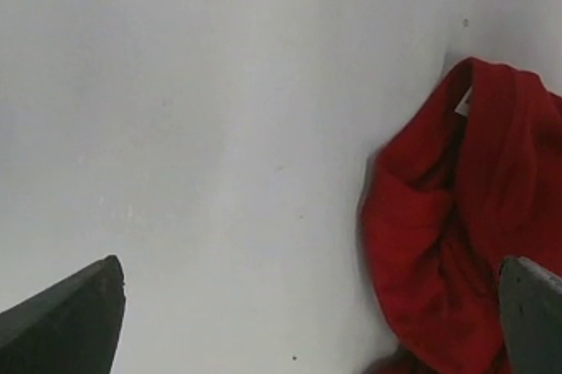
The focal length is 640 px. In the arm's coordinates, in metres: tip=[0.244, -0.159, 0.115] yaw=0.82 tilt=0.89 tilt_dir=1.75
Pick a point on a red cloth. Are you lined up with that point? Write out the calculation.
Red cloth: pixel (519, 176)
Spot straight below the gripper: (132, 194)
Error right in the picture ≈ 0.173 m
Error up in the picture ≈ -0.007 m, ignoring height (the point only appears above the landing spot because of the viewpoint)
Picture right, in the arm's axes = (cos(yaw), sin(yaw)) = (cos(0.82), sin(0.82)) = (0.682, 0.731)
Picture up, in the arm's axes = (-sin(yaw), cos(yaw)) = (-0.731, 0.682)
Move = error right × picture right + error up × picture up = 0.173 × (0.682, 0.731) + (-0.007) × (-0.731, 0.682) = (0.123, 0.122) m
Target = tip + move = (0.244, -0.159) + (0.123, 0.122) = (0.367, -0.037) m
Distance to move = √(0.123² + 0.122²) = 0.173 m
Lined up (within 0.02 m)? 0.173 ≥ 0.02, so no
